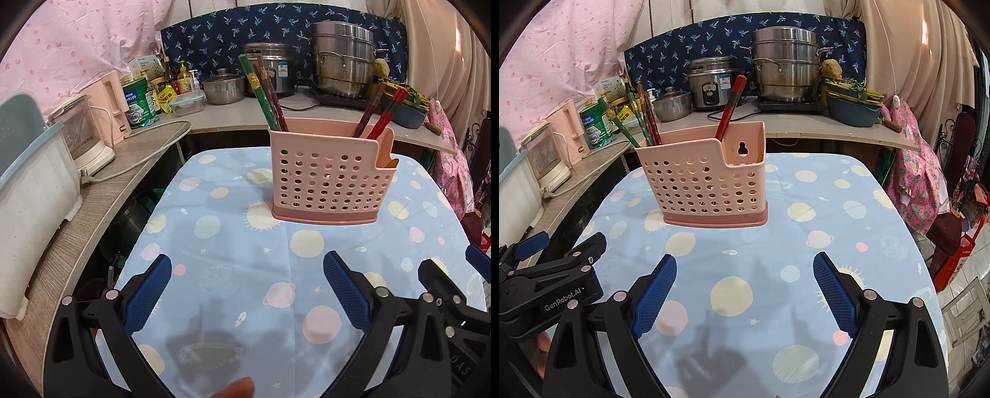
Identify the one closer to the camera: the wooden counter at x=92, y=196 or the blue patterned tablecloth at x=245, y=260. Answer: the blue patterned tablecloth
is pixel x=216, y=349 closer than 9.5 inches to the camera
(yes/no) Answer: yes
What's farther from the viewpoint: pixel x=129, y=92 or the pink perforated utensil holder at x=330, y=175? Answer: pixel x=129, y=92
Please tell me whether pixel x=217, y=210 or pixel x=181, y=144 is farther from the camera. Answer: pixel x=181, y=144
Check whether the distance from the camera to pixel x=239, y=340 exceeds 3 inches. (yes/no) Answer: yes
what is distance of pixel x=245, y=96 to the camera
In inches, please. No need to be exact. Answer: 31 inches
